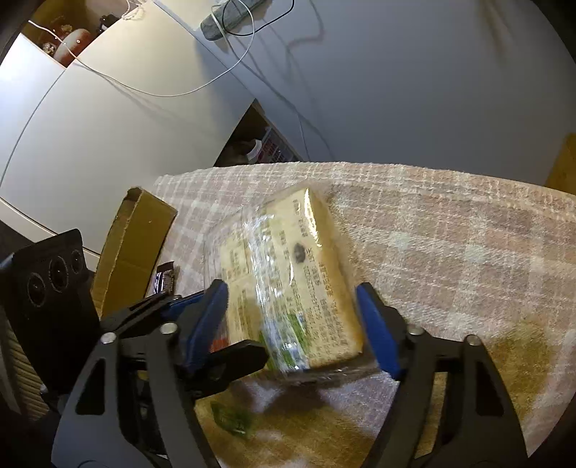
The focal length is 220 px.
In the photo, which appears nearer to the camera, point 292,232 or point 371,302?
point 371,302

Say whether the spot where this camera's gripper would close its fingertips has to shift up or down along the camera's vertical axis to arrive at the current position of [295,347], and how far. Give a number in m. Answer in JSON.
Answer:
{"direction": "down", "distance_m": 0.022}

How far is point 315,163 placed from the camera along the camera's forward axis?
184 mm

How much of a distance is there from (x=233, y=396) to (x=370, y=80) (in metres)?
0.611

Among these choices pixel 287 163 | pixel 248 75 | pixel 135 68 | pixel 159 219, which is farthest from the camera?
pixel 248 75

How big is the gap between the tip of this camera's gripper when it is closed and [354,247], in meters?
0.047

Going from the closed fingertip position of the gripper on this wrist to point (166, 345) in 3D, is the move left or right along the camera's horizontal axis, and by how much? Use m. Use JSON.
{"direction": "left", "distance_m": 0.044}

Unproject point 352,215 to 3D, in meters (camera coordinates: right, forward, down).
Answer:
(0.042, 0.144, -0.008)

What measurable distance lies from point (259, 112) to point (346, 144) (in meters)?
0.319

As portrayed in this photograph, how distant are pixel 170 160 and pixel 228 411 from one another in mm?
531

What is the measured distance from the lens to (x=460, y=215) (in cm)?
10.2

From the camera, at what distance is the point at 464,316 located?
81mm

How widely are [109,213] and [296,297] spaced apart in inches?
19.34

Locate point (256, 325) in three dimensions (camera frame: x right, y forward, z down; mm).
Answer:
(-18, 113, 54)

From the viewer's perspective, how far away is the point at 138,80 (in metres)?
0.350

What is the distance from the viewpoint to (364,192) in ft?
0.476

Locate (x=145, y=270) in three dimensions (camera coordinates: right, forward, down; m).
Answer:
(-0.203, 0.262, 0.061)

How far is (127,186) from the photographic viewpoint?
40.3 centimetres

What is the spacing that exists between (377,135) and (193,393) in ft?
2.276

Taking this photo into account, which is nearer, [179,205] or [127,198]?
[179,205]

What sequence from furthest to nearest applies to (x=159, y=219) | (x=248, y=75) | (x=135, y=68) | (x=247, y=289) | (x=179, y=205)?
(x=248, y=75) > (x=135, y=68) > (x=179, y=205) > (x=159, y=219) > (x=247, y=289)

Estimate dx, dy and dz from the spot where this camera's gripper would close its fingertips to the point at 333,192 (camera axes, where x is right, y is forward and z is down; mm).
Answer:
(32, 30, -62)

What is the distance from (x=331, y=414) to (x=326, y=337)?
0.203 ft

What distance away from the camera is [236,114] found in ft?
1.970

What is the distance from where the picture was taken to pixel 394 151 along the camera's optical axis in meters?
0.614

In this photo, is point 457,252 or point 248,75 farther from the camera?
point 248,75

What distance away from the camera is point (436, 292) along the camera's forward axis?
0.096 meters
